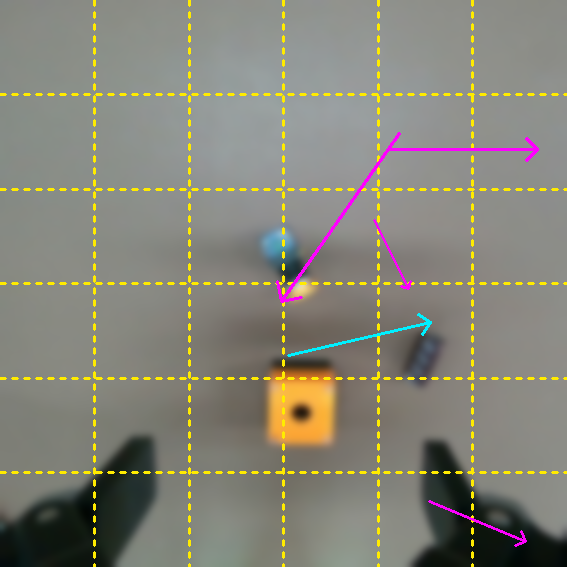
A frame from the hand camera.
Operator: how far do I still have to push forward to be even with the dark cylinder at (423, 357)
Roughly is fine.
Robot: around 37 cm
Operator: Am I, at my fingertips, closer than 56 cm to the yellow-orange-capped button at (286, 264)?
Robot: yes
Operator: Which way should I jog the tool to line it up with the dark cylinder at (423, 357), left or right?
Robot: right
